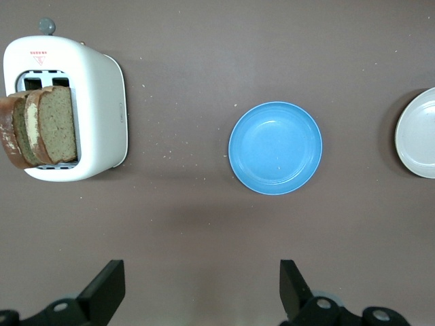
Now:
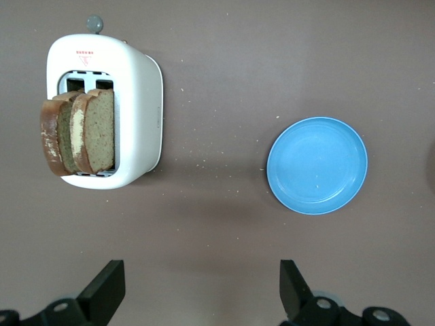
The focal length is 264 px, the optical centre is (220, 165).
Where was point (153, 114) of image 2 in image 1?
[115, 109]
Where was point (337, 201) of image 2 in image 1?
[298, 180]
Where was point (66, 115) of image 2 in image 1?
[22, 110]
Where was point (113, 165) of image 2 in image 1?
[75, 157]
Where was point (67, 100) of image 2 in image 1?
[23, 97]
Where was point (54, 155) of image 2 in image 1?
[13, 147]
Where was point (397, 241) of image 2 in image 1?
[359, 214]
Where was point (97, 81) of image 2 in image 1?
[53, 79]
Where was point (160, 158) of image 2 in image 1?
[128, 152]
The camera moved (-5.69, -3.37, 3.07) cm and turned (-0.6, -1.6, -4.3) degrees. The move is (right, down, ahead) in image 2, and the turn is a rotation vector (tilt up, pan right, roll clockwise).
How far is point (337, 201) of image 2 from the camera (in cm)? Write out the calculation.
In image 1: (298, 180)
Lens distortion: small
Corrected for the turn = (298, 180) rotated by (0.6, 1.6, 4.3) degrees = (305, 183)
Disparity in x = 305 - 337 = -32 px
Pixels from centre = 305 - 220 = 85 px
Depth = (focal length * move right - pixels from centre * move ahead) / disparity = (264 * (-5.69) - 85 * 3.07) / (-32) = (-1502.16 - 260.95) / (-32) = -1763.11 / (-32) = 55.1 cm
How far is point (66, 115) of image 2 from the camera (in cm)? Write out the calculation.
In image 1: (22, 110)
Lens distortion: small
Corrected for the turn = (22, 110) rotated by (0.6, 1.6, 4.3) degrees = (37, 94)
Disparity in x = 37 - 66 = -29 px
Pixels from centre = 37 - 220 = -183 px
Depth = (focal length * move right - pixels from centre * move ahead) / disparity = (264 * (-5.69) - (-183) * 3.07) / (-29) = (-1502.16 - (-561.81)) / (-29) = -940.35 / (-29) = 32.4 cm
